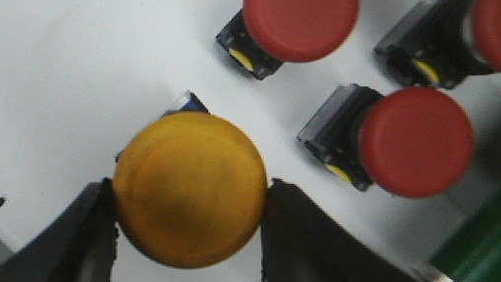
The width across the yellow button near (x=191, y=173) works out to 0.04m.
